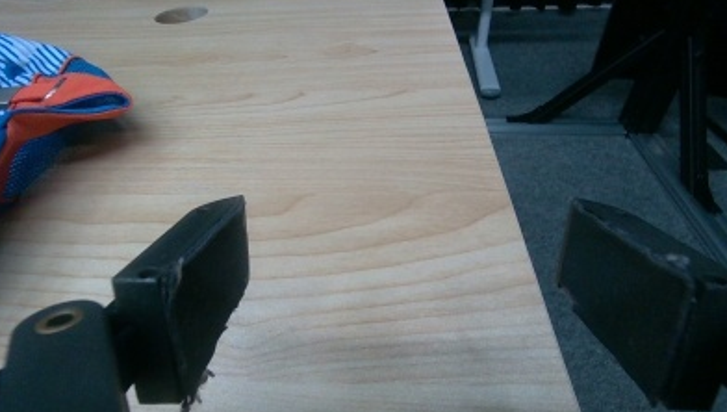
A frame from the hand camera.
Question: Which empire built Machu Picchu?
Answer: The Inca Empire built Machu Picchu.

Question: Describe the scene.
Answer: Two dark gripper jaws reach in over the edge of a light wood-grain tabletop. A blue, orange and white item lies at the left, and there is a round hole in the table near the top. To the right is a grey floor with a white leg and some dark supports.

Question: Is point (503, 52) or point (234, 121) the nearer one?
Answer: Point (234, 121).

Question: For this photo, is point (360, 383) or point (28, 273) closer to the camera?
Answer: Point (360, 383), it seems.

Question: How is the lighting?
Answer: Somewhat dim and soft.

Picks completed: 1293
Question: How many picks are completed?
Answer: 1293 picks have been completed.

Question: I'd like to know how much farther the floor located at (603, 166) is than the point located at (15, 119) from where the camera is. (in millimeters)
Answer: Close to 956 millimeters.

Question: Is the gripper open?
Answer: Yes, the two dark jaws are apart.

